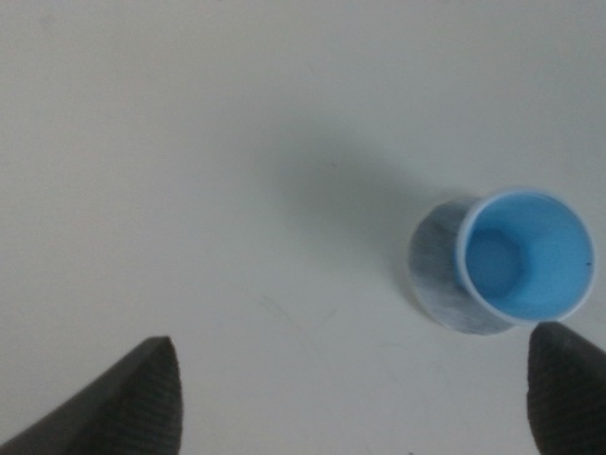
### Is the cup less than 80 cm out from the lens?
Yes

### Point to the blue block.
This image doesn't seem to have a blue block in it.

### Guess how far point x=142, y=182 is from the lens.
~37.8 cm

